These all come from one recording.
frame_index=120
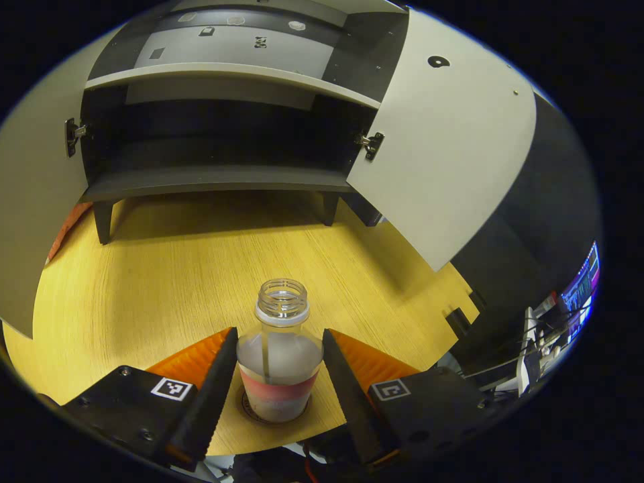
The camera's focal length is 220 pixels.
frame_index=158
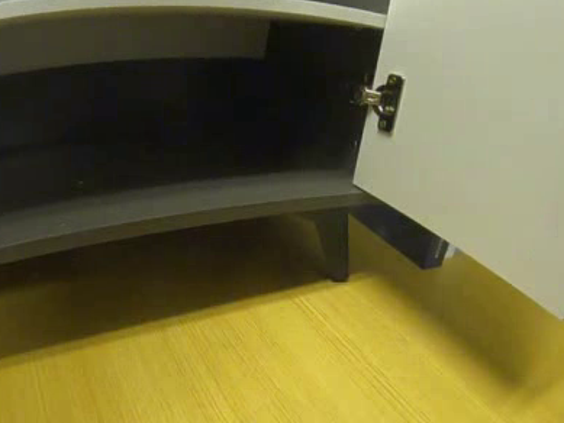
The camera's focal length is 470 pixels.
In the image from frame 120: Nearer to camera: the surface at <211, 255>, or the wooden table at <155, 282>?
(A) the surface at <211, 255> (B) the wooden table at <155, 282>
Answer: (B)
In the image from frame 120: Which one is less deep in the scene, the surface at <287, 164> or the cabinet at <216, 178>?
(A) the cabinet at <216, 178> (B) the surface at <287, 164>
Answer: (A)
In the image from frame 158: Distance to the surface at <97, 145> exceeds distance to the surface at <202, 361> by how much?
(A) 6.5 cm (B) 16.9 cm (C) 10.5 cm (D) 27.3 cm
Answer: (B)
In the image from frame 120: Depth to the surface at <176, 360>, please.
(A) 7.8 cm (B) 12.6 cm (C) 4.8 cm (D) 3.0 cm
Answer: (A)
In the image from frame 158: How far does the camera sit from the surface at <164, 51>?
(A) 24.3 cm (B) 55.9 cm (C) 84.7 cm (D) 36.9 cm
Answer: (B)
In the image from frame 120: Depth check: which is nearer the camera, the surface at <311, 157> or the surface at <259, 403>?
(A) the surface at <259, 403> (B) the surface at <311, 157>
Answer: (A)
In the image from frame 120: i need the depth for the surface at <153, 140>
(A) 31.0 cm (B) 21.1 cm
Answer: (A)
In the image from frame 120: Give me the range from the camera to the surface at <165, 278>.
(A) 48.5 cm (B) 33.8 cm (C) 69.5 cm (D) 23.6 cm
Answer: (D)
